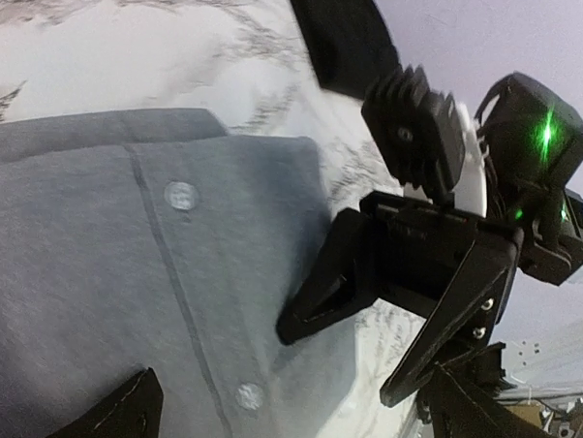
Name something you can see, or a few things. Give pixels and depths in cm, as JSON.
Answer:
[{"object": "shirt", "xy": [92, 255], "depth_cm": 10.0}]

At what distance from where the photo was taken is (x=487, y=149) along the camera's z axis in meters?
0.182

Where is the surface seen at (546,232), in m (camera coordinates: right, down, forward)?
(0.183, 0.009, 0.185)

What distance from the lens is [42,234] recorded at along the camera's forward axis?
8.9 cm

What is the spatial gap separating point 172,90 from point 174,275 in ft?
0.370

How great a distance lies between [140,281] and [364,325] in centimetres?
25.2

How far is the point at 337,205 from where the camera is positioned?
1.001 feet

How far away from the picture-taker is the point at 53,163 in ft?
0.320

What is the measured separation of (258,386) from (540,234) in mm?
213

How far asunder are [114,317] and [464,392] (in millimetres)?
113

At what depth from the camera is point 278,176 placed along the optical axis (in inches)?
7.21

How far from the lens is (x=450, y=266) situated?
15.7 centimetres

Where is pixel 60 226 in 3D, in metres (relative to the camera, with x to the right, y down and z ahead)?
(-0.080, 0.002, 0.094)

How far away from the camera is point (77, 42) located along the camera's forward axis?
0.412 ft

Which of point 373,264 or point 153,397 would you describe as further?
point 373,264

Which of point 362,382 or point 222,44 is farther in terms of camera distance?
point 362,382

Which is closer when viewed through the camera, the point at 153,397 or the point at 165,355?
the point at 153,397

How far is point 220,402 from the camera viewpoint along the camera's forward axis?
124 mm
